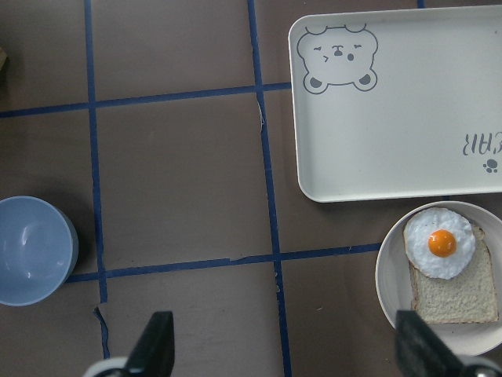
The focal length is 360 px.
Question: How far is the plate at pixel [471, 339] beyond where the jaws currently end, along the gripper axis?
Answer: 11.6 inches.

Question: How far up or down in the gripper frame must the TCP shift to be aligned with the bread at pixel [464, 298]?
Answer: Down 4.6 inches.

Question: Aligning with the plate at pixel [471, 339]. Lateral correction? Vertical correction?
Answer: Right 10.7 inches, down 6.7 inches.

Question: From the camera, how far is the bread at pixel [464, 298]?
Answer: 18.5 inches.

